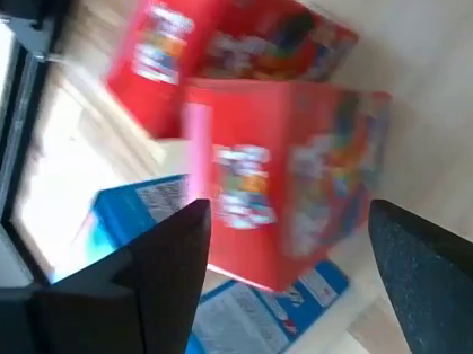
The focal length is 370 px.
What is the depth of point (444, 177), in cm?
20.1
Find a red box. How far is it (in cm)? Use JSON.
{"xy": [286, 138], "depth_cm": 11.5}
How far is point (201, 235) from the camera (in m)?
0.090
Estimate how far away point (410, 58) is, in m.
0.205
